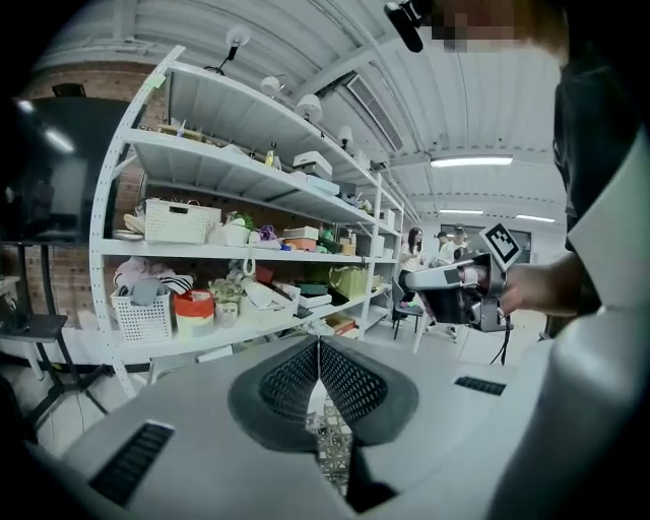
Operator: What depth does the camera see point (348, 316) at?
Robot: 179 cm
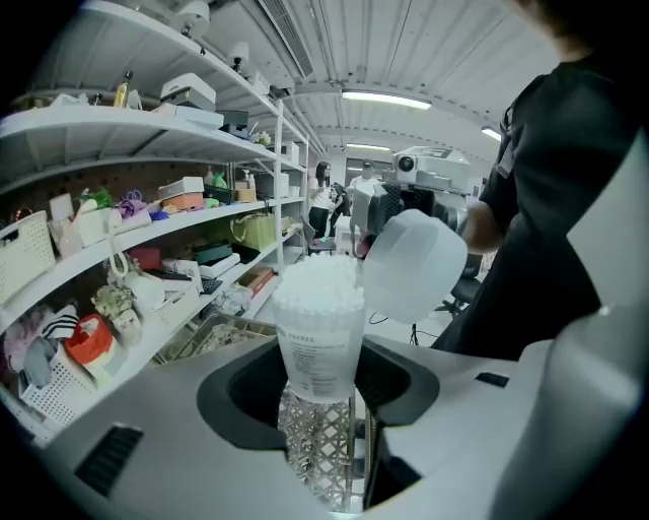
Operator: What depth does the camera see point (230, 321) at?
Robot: 52 cm
